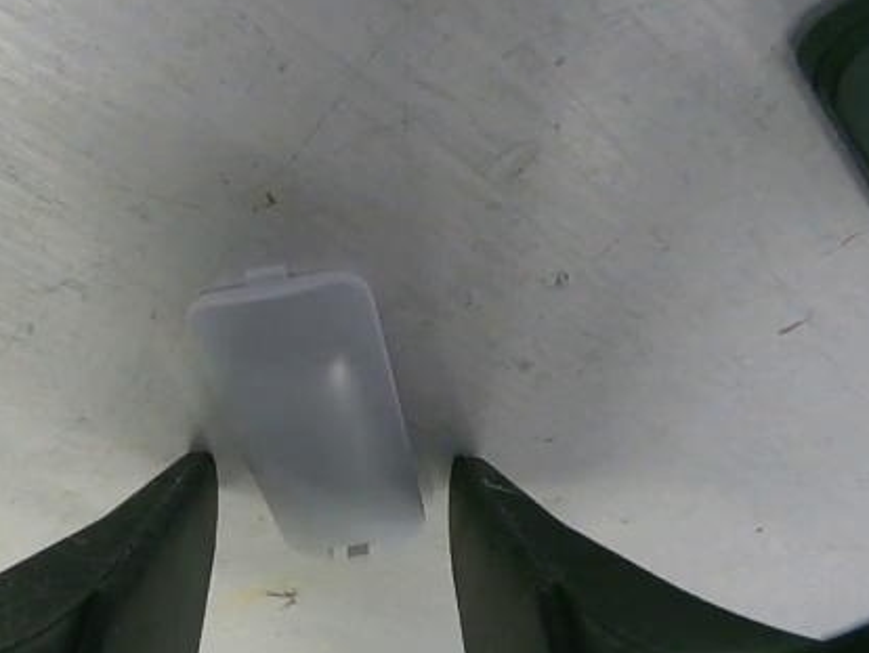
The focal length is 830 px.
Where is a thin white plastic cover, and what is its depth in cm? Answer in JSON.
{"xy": [297, 353], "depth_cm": 12.3}
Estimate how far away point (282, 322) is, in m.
0.120
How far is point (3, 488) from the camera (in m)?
0.154
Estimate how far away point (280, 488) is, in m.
0.146
